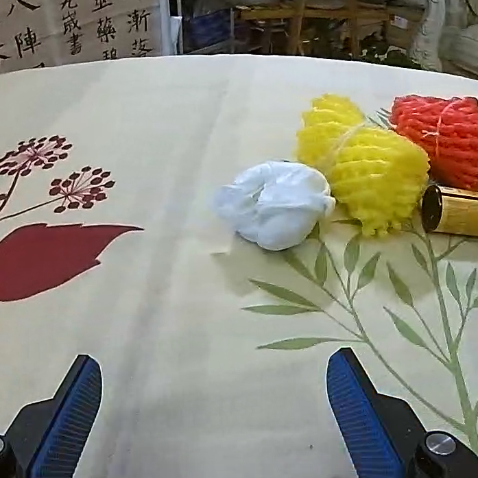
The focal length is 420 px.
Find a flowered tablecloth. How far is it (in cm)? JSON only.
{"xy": [179, 275], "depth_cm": 18.8}
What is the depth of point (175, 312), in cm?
17.3
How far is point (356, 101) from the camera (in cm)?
31.5
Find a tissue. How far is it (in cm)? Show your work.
Position in the image: (272, 203)
Endpoints: (239, 236), (309, 166)
Size in the image = √((309 − 239)² + (236 − 166)²) = 99 px
Actual size ≈ 4.4 cm
Depth = focal length × actual size ÷ size in the image = 420 × 4.4 ÷ 99 = 18.7 cm
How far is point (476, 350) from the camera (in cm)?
15.0
